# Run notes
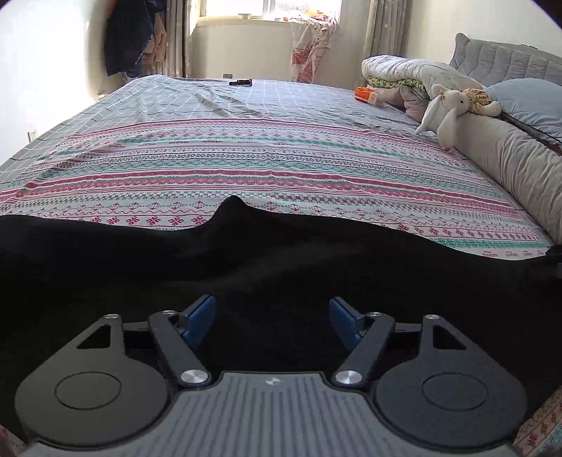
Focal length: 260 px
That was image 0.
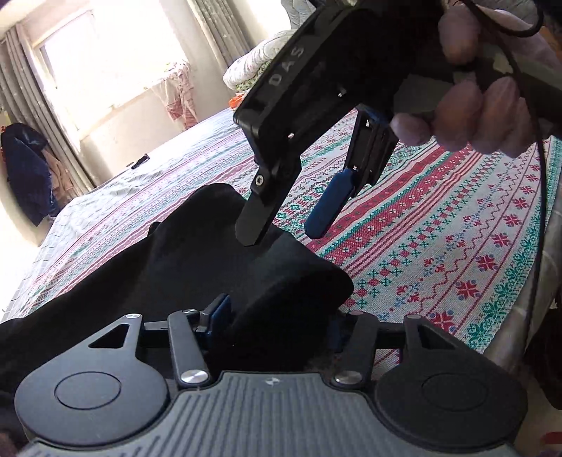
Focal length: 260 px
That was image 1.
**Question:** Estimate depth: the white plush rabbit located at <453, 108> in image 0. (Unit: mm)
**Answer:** Maybe 608 millimetres.

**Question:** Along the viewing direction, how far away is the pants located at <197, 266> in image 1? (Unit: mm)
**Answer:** Roughly 220 millimetres from the viewpoint.

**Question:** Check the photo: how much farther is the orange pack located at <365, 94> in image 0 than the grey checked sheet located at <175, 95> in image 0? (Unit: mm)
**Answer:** Close to 175 millimetres.

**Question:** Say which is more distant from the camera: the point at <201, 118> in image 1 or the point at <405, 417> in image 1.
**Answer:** The point at <201, 118> in image 1, I'd say.

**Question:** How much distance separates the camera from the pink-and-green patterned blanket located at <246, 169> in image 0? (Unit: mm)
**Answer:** I'd say 396 millimetres.

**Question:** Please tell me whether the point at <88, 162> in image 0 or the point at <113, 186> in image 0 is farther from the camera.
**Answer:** The point at <88, 162> in image 0, it's more distant.

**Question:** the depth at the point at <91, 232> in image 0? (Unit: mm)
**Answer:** About 199 millimetres from the camera.

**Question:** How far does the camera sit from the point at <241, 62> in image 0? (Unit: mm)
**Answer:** The depth is 2018 millimetres.

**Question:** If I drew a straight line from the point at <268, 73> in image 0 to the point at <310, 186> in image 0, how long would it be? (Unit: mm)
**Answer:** About 2283 millimetres apart.

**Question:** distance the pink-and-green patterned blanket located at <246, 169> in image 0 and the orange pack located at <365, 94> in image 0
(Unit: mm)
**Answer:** Approximately 1026 millimetres.

